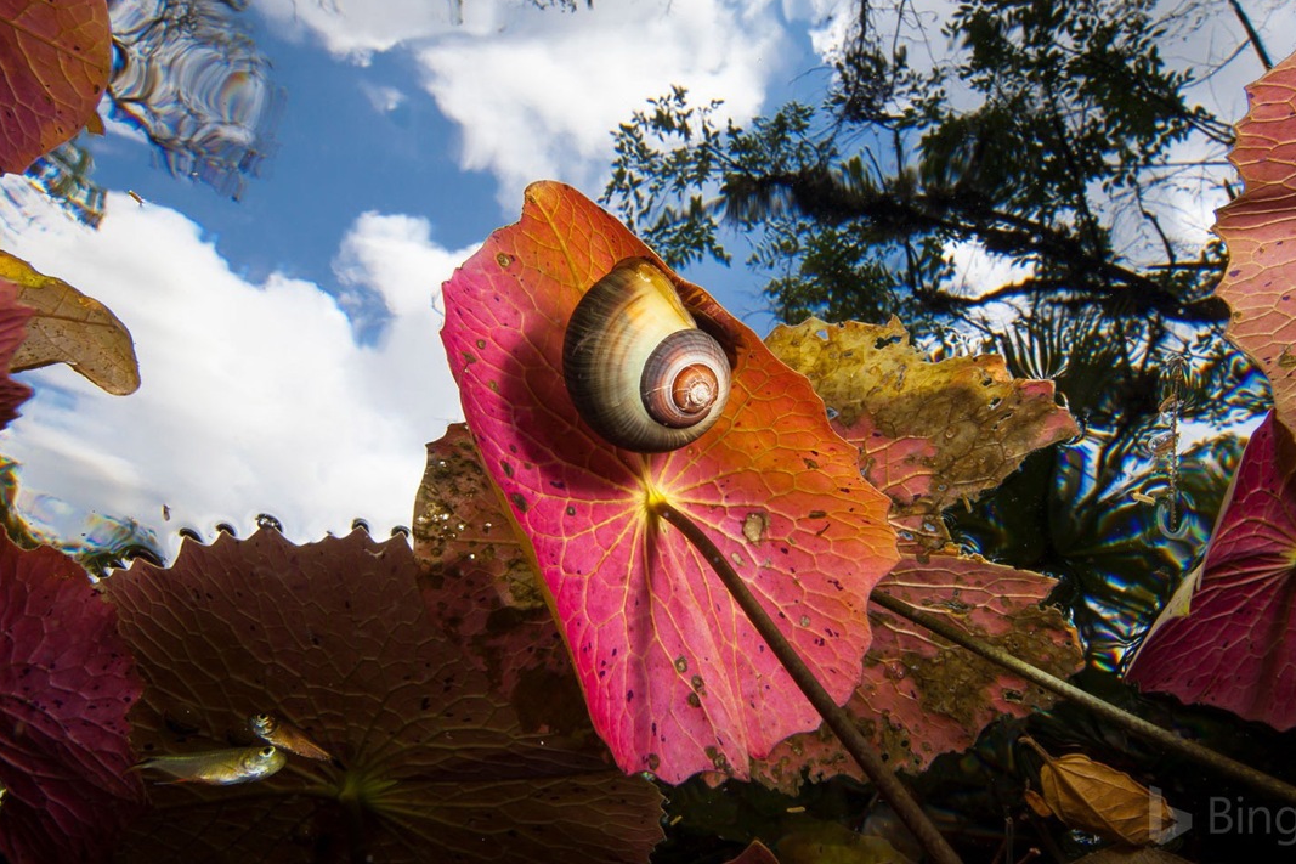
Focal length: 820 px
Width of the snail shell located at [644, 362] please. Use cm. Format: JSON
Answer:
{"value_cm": 4.3}
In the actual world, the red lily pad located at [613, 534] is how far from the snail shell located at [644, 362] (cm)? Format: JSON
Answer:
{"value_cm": 5.2}
